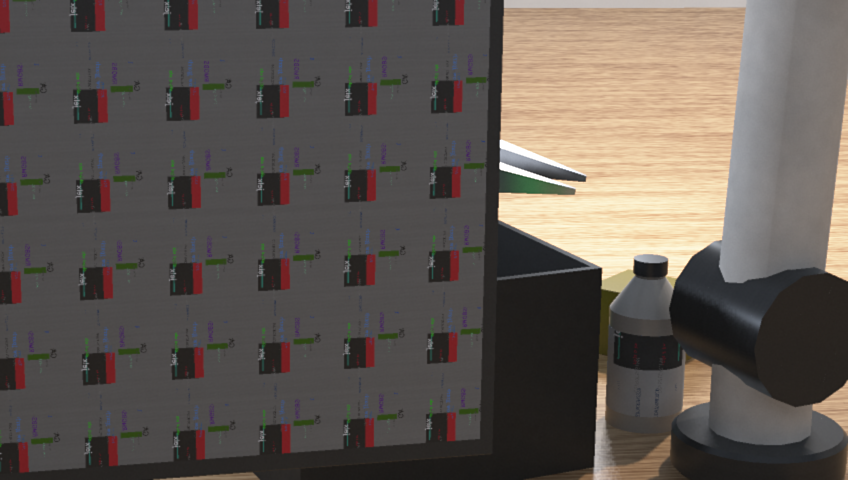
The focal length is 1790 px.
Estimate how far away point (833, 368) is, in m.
1.410
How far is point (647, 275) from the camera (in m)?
1.533
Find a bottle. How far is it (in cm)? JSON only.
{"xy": [644, 353], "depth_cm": 153.0}
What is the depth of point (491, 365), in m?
1.166
